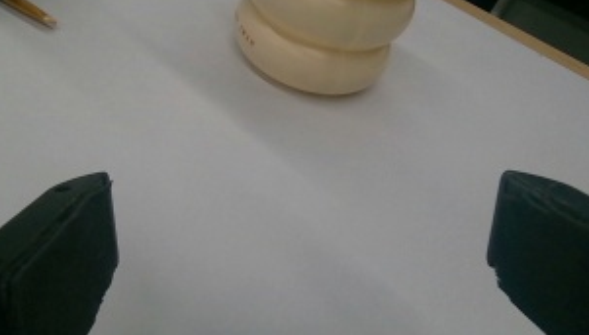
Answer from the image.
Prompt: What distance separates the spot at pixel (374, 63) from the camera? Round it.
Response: 26 centimetres

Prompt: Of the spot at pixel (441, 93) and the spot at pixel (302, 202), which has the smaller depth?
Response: the spot at pixel (302, 202)

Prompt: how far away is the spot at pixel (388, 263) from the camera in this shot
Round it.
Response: 20 centimetres

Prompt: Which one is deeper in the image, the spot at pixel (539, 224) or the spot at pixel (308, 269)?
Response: the spot at pixel (308, 269)

